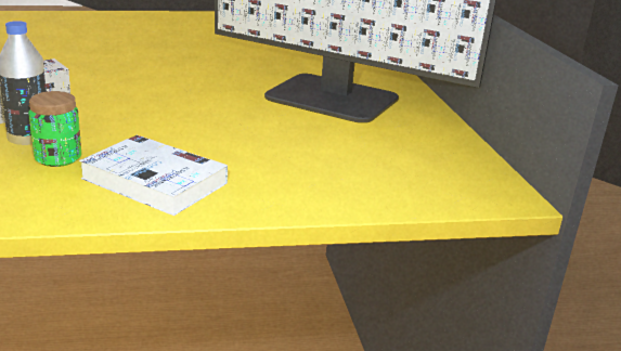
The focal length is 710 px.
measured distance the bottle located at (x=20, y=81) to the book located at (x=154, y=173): 273 millimeters
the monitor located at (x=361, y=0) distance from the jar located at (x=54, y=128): 576 millimeters
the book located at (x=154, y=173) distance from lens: 957 millimeters
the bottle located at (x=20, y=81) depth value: 1032 millimeters
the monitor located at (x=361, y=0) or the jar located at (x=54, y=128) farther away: The monitor
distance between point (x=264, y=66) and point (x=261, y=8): 183 millimeters
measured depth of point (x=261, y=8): 1344 millimeters
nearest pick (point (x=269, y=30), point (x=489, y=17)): Point (x=489, y=17)
